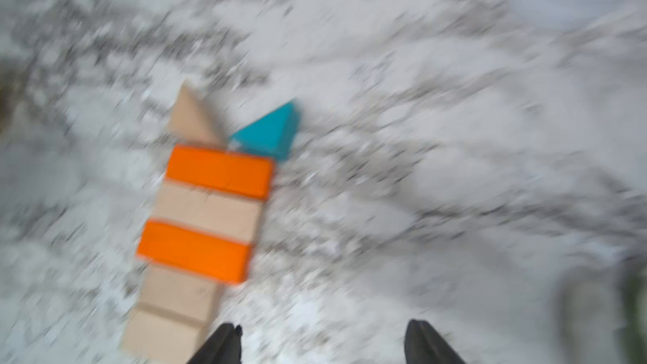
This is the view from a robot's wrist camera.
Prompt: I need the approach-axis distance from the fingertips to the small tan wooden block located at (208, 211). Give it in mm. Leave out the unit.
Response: 115

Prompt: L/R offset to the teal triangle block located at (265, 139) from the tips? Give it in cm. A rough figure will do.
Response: left: 4

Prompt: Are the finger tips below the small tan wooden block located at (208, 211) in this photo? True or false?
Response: True

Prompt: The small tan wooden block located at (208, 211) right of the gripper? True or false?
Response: False

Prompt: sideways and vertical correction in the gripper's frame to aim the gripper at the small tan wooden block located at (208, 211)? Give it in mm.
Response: left: 83, down: 22

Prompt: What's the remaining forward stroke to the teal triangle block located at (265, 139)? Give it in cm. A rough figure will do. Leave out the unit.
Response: 13

